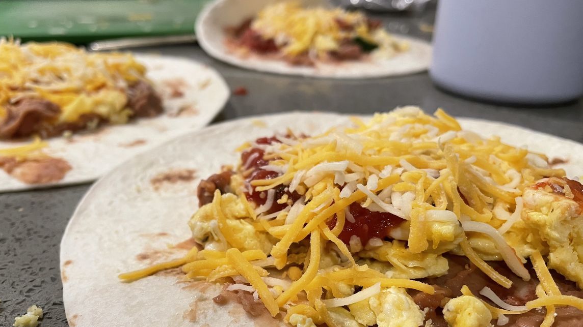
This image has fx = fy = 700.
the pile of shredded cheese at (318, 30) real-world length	5.8 inches
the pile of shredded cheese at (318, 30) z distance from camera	25.4 inches
